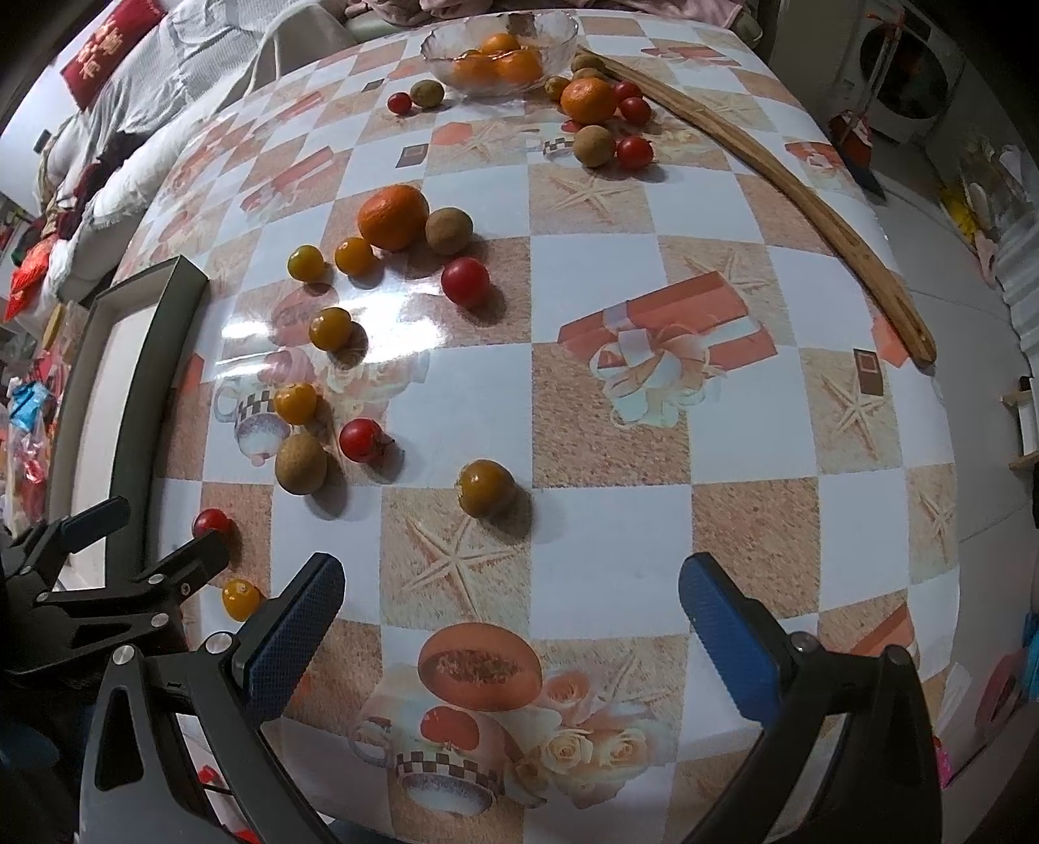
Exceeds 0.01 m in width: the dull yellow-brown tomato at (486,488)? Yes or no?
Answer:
yes
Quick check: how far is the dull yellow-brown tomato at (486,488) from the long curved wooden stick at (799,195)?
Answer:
0.25 m
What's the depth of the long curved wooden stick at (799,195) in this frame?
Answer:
0.16 m
